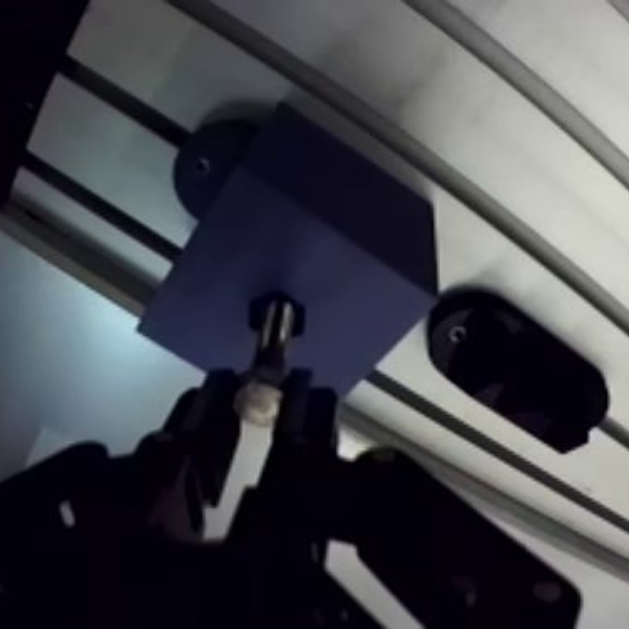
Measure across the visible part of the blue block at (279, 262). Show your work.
True span ≈ 7.3 cm
Edge pixels: (206, 214), (397, 340)
Span in the image = √((397 − 206)² + (340 − 214)²) = 229 px
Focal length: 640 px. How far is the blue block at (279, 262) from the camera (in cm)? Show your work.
Distance = focal length × true span ÷ span in the image = 640 × 7.3 ÷ 229 = 20.4 cm
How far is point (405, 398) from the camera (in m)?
0.320
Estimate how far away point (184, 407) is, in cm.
16.0
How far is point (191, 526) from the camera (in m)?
0.131
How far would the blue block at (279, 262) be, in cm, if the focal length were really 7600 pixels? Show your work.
Distance = focal length × true span ÷ span in the image = 7600 × 7.3 ÷ 229 = 242.3 cm
